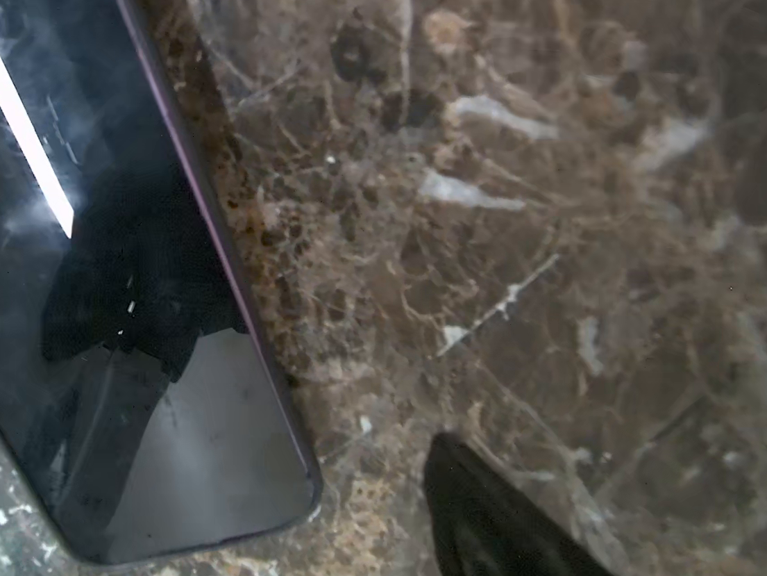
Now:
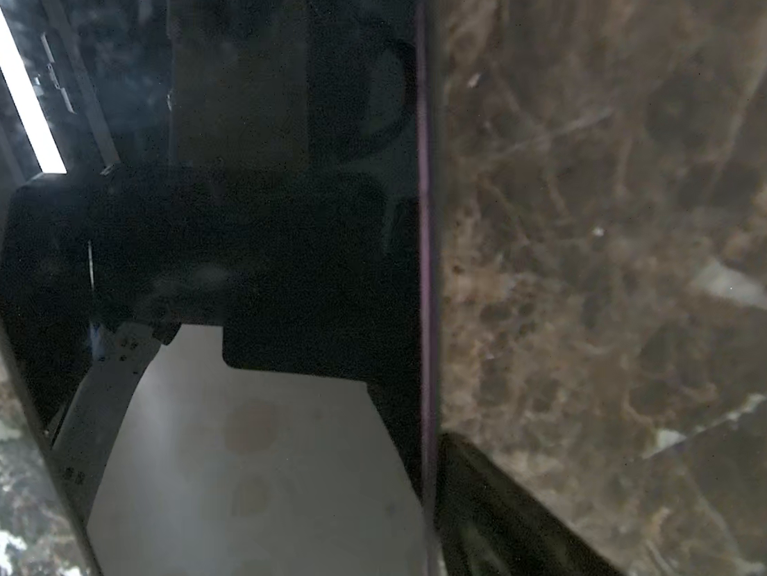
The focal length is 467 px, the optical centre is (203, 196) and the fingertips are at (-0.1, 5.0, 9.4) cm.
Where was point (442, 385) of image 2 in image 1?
[250, 304]
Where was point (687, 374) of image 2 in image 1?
[447, 272]
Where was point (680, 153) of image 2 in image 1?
[371, 89]
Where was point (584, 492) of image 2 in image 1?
[401, 394]
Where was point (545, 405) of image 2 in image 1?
[339, 313]
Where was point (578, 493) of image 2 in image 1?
[395, 395]
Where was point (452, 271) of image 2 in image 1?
[228, 206]
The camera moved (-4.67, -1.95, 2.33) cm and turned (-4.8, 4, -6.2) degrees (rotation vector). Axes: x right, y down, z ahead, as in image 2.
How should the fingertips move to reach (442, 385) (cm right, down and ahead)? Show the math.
Same point in image 1: (250, 304)
Lens distortion: small
Corrected for the turn = (250, 304) rotated by (4.8, -4, 6.2) degrees = (207, 266)
Parallax in x = 207 − 442 = -235 px
Pixels from centre = 207 − 203 = 4 px
Depth = (focal length × move right − pixels from centre × move ahead) ÷ parallax = (467 × (-4.67) − 4 × 2.33) ÷ (-235) = (-2180.89 − 9.32) ÷ (-235) = -2190.21 ÷ (-235) = 9.3 cm
Right of the camera ≈ 4.8 cm
Down from the camera ≈ 3.5 cm
From the fingertips = (right, down, depth) − fingertips = (4.8, 3.5, 9.3) − (-0.1, 5.0, 9.4) = (4.9, -1.5, -0.1) cm
Would closing now pinch that exact spot? maybe
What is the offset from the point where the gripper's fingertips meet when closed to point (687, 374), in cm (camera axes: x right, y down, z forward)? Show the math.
Same point in image 1: (447, 272)
Lens distortion: small
Corrected for the turn = (447, 272) rotated by (4.8, -4, 6.2) degrees = (397, 254)
Parallax in x = 397 − 687 = -290 px
Pixels from centre = 397 − 203 = 194 px
Depth = (focal length × move right − pixels from centre × move ahead) ÷ parallax = (467 × (-4.67) − 194 × 2.33) ÷ (-290) = (-2180.89 − 452.02) ÷ (-290) = -2632.91 ÷ (-290) = 9.1 cm
Right of the camera ≈ 9.4 cm
Down from the camera ≈ 3.2 cm
From the fingertips = (right, down, depth) − fingertips = (9.4, 3.2, 9.1) − (-0.1, 5.0, 9.4) = (9.5, -1.8, -0.3) cm
Would closing now pinch that exact spot? no
